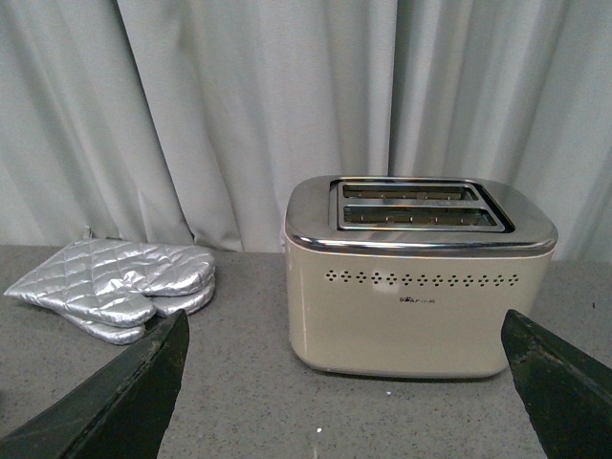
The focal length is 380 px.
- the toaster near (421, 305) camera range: 34.3cm
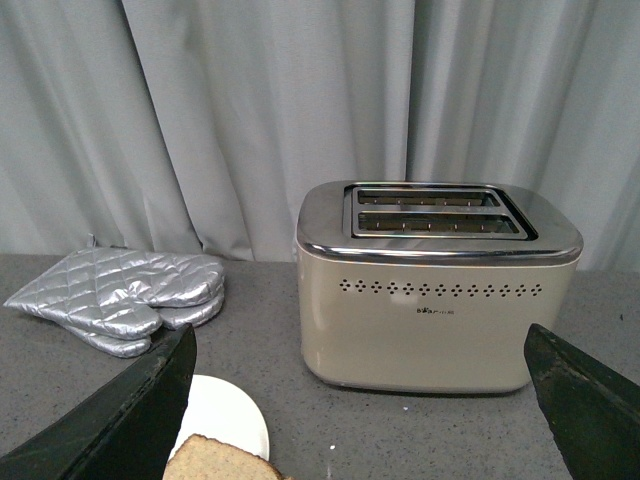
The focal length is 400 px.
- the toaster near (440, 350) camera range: 36.3cm
